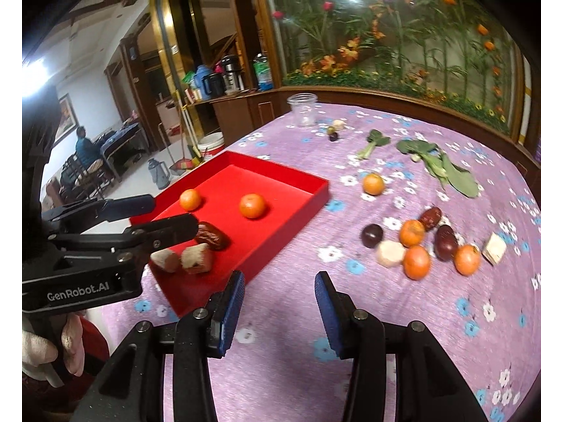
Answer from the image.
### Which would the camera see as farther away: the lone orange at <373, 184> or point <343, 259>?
The lone orange at <373, 184>

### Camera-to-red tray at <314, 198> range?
23.8 centimeters

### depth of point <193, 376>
4.4 centimeters

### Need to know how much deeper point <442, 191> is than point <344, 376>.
12.7 centimeters

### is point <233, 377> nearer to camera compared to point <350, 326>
No

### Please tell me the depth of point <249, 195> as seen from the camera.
26.1 centimeters

